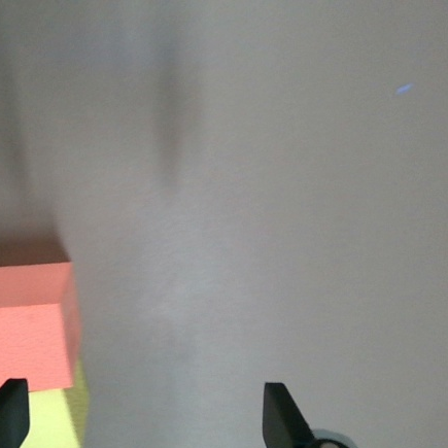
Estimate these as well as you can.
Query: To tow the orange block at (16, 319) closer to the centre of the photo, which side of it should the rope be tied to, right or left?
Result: right
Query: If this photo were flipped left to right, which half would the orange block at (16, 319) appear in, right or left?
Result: right
